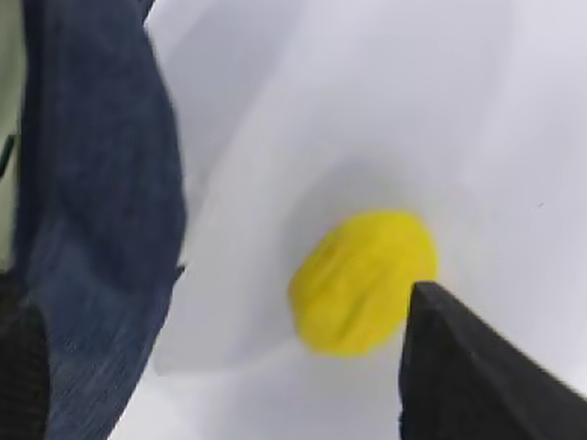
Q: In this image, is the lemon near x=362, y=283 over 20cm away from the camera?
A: yes
